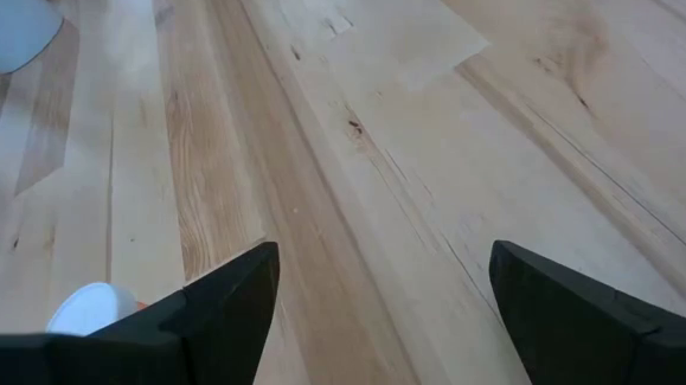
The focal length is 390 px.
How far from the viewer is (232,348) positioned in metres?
0.076

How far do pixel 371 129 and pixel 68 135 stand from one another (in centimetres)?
25.3

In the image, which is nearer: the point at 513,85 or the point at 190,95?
the point at 513,85

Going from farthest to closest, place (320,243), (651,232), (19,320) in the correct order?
(19,320)
(320,243)
(651,232)

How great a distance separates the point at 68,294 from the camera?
205 mm

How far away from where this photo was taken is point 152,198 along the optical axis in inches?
8.56

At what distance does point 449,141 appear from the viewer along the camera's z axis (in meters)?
0.159

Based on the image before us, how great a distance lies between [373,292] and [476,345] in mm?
39

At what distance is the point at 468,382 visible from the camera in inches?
4.50

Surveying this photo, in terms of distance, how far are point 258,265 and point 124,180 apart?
189mm

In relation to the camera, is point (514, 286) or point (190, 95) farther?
point (190, 95)

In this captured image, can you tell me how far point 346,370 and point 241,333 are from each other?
63 millimetres

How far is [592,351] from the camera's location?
0.218 feet

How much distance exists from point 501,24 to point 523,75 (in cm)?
3.5

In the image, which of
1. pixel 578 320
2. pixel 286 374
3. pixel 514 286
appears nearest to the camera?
pixel 578 320

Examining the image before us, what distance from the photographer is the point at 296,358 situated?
5.48 inches

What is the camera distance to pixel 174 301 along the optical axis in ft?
0.230

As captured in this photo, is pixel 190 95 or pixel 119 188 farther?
pixel 190 95

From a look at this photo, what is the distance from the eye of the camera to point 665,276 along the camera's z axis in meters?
0.108

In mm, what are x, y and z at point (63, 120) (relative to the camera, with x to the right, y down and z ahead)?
(-226, -59, 311)

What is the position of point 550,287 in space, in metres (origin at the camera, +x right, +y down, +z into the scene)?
(0.042, 0.019, 0.078)

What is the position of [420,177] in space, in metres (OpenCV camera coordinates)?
(0.031, -0.006, 0.156)

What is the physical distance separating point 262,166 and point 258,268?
0.113 metres
